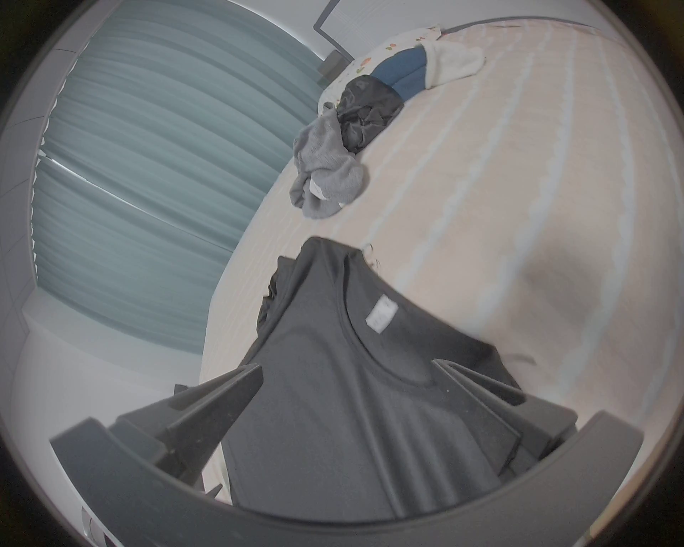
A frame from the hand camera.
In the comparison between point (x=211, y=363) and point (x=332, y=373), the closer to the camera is point (x=332, y=373).
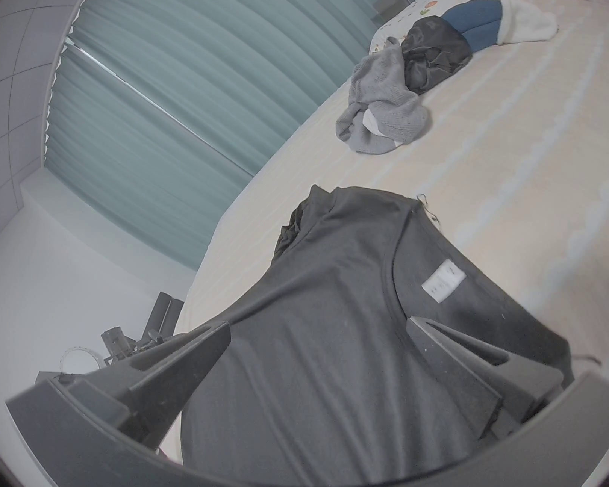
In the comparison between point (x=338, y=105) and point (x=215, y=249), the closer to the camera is point (x=338, y=105).
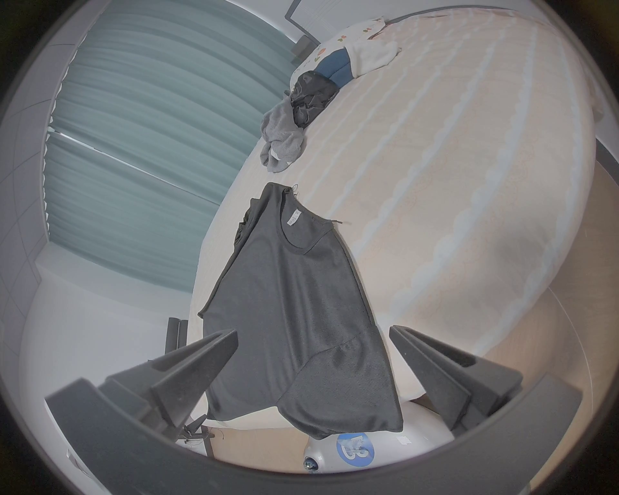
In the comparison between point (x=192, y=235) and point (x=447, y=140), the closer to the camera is point (x=447, y=140).
